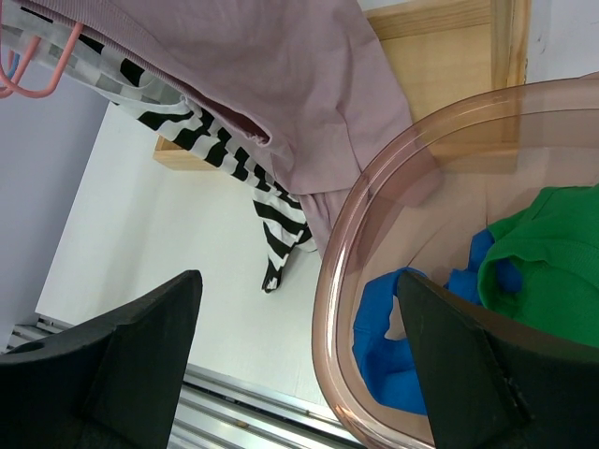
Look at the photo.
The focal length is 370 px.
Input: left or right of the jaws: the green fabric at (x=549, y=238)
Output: Right.
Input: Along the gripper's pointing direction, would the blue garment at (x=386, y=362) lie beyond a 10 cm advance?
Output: No
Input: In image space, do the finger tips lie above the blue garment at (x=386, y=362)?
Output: Yes.
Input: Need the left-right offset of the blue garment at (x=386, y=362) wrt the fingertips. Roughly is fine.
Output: It's 9 cm to the right.
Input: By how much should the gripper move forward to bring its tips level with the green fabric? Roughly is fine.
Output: Around 11 cm to go.
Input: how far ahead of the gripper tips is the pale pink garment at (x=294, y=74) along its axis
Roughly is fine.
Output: 33 cm.
